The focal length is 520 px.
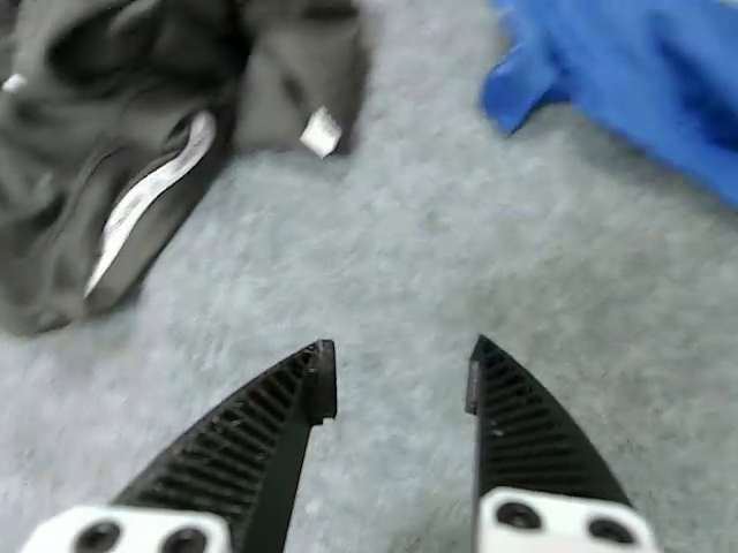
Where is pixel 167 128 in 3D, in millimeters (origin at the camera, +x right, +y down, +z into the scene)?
(-78, -59, 218)

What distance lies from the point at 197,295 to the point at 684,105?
0.793 ft

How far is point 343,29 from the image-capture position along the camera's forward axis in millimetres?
235

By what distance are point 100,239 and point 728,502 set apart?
0.300m

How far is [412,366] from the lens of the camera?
0.238 m

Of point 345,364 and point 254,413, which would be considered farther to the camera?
point 345,364

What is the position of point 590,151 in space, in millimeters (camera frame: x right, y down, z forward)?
(109, -55, 245)

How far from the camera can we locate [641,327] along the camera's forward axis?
0.767ft

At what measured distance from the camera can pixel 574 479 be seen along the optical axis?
0.275ft

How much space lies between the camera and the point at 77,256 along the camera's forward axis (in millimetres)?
239

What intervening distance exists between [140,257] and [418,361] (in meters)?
0.137

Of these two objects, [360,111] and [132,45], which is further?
[360,111]

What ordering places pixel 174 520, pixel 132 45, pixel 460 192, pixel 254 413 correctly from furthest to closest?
pixel 460 192 > pixel 132 45 > pixel 254 413 > pixel 174 520

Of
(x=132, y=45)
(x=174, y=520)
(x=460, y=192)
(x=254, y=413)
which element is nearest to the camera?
(x=174, y=520)

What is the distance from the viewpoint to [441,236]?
0.802 feet

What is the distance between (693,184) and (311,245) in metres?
0.177

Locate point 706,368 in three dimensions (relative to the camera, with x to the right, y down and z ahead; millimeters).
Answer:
(153, 43, 230)

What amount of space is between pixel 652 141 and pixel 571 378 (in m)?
0.115

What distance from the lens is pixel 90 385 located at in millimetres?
246

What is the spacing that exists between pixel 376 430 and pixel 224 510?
0.161m

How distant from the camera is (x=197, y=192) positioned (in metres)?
0.249

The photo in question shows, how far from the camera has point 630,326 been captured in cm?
23.4

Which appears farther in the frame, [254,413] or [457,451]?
[457,451]
